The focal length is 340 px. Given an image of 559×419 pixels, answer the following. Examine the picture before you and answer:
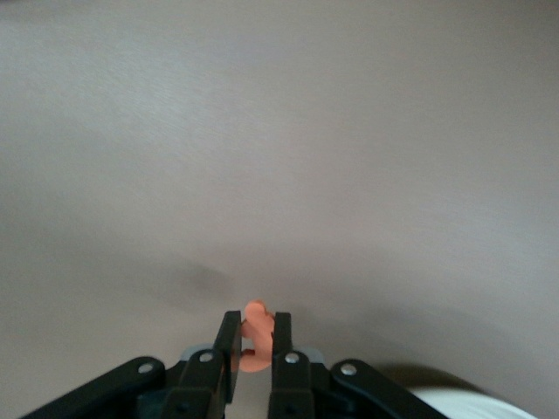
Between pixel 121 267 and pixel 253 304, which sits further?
pixel 121 267

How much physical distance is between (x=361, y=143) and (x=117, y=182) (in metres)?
0.154

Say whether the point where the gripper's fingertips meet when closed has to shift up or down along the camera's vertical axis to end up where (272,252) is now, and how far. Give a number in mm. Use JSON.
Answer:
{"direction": "up", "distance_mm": 33}

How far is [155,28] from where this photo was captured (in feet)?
0.676

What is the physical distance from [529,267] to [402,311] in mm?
86

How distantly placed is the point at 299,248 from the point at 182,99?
4.60 inches

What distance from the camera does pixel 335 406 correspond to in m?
0.106

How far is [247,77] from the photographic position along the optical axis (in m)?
0.207

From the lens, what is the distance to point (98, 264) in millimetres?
212

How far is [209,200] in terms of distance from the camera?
211mm

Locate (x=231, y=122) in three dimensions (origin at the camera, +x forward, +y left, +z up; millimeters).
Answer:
(209, 31, 55)

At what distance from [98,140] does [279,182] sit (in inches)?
4.57

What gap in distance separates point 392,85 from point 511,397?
0.700 feet

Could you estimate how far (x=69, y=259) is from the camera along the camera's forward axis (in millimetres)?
212

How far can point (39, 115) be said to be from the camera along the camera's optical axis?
0.683 ft

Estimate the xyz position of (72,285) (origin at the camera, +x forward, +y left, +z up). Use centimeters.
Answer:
(21.3, 13.3, -4.7)

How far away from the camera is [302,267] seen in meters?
0.213

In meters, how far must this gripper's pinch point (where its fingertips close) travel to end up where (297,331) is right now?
0.058

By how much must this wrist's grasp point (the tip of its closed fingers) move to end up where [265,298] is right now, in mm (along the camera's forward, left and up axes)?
(50, -1, 4)

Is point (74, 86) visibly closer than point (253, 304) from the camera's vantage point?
No

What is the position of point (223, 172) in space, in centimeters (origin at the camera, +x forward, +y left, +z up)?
(21.0, 3.6, 2.4)

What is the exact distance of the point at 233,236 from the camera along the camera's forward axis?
212 millimetres

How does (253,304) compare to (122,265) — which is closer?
(253,304)

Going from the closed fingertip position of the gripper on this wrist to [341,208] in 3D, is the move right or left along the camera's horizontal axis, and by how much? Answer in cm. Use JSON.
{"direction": "right", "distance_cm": 4.8}

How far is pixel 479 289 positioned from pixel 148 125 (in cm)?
23.3
